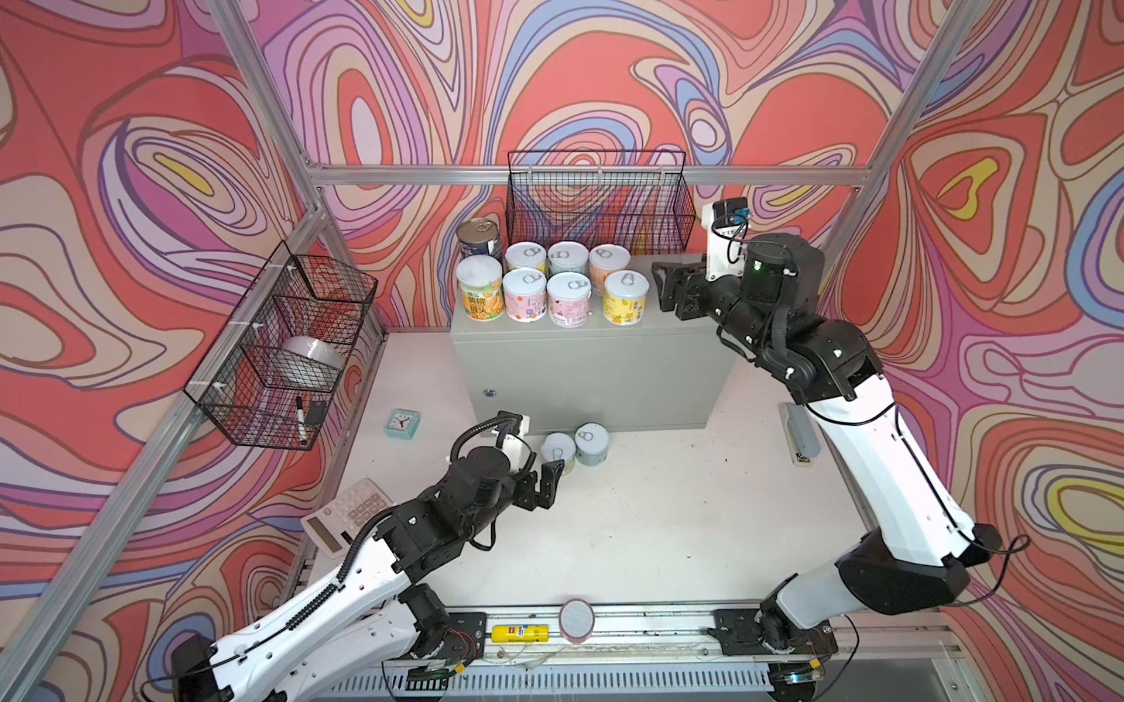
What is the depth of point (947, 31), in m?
0.734
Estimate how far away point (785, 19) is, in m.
0.749
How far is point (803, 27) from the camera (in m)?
0.757
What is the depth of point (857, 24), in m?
0.752
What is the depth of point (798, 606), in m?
0.618
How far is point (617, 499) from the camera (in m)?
0.914
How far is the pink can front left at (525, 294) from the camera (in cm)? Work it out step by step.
Opposite edges: (525, 266), (525, 321)
Actual size: about 9.7 cm
Apparent size = 321 - 266 = 55 px
Focal length: about 430 px
Distance = focal length * actual size / apparent size = 430 * 9.7 / 55 = 75.8 cm
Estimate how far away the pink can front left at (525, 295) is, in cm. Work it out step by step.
Opposite edges: (503, 295), (547, 295)
Actual size: about 7.3 cm
Apparent size = 547 - 503 = 44 px
Distance = focal length * actual size / apparent size = 430 * 7.3 / 44 = 71.3 cm
